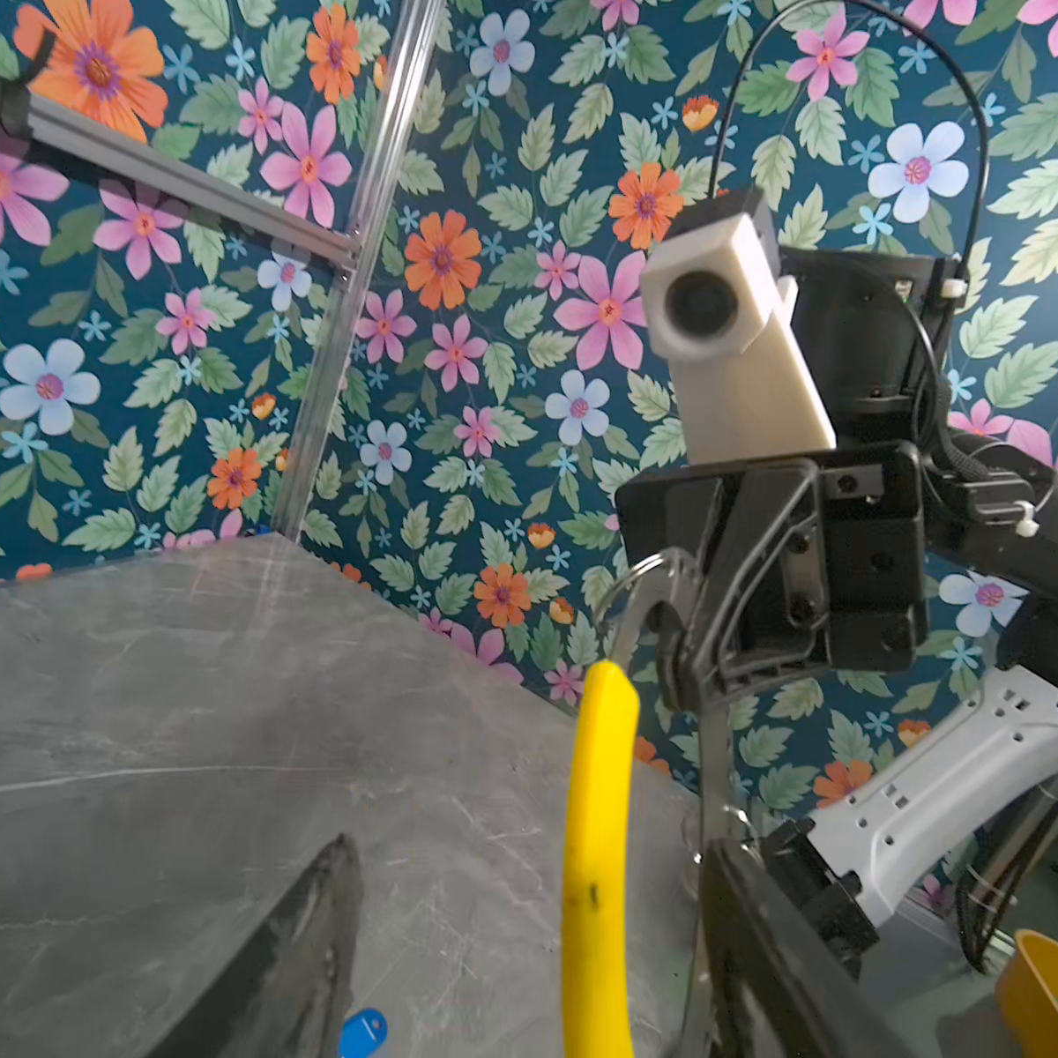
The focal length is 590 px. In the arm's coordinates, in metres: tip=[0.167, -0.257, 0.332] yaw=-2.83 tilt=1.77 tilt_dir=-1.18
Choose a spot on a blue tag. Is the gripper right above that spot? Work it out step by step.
Blue tag: pixel (368, 1026)
Going straight down, the gripper lands: below the image
Error right in the image ≈ 0.011 m
Error up in the image ≈ 0.203 m
Image right, in the arm's axes = (cos(yaw), sin(yaw)) = (cos(-2.83), sin(-2.83)) = (-0.952, -0.307)
Image up, in the arm's axes = (-sin(yaw), cos(yaw)) = (0.307, -0.952)
Move = error right · image right + error up · image up = 0.011 · (-0.952, -0.307) + 0.203 · (0.307, -0.952) = (0.052, -0.197) m
New position = tip + move = (0.167, -0.257) + (0.052, -0.197) = (0.219, -0.454) m
Length of the move = √(0.052² + (-0.197)²) = 0.204 m
Lined up (within 0.02 m)? 0.204 ≥ 0.02, so no
